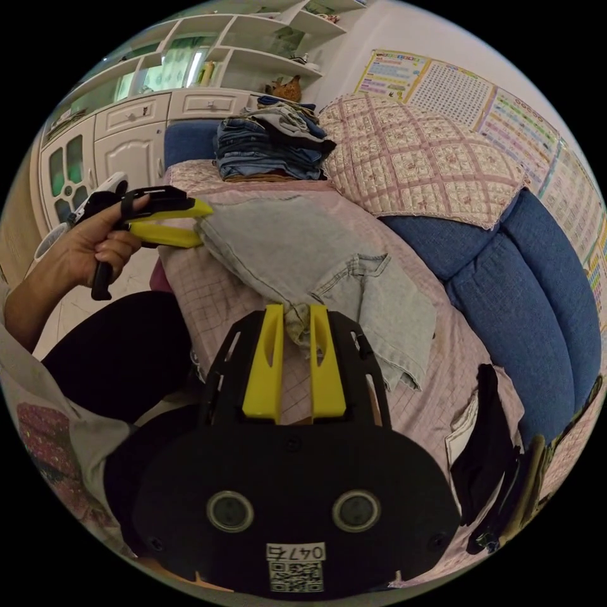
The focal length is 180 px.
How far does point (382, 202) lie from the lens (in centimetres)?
101.2

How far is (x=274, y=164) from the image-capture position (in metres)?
1.027

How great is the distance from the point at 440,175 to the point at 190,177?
163.1 cm

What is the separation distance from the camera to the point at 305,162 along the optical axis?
107.0 cm

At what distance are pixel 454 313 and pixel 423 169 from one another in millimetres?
904

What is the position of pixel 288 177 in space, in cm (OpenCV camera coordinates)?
(-14.7, -102.4, 115.6)

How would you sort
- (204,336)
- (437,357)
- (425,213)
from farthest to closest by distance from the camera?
(425,213)
(437,357)
(204,336)

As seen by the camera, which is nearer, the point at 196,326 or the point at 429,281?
the point at 196,326

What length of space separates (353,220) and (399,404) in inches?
37.89

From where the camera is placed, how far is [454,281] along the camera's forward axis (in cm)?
89.2

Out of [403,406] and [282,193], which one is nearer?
[403,406]

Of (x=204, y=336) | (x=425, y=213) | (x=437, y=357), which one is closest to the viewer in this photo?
(x=204, y=336)

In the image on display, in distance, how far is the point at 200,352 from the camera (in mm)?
347

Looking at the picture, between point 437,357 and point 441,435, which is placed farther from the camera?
point 437,357

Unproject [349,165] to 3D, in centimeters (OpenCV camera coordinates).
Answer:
(31.9, -109.4, 107.1)

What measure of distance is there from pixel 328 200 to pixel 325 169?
0.457m

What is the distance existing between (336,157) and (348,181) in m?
0.267

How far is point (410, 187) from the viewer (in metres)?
0.848

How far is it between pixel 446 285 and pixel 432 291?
0.886 ft

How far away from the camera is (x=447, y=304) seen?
856mm

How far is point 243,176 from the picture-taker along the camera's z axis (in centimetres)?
99.7

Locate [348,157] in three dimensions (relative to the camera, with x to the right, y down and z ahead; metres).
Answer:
(0.314, -1.179, 1.053)

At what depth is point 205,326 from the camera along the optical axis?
37.3cm
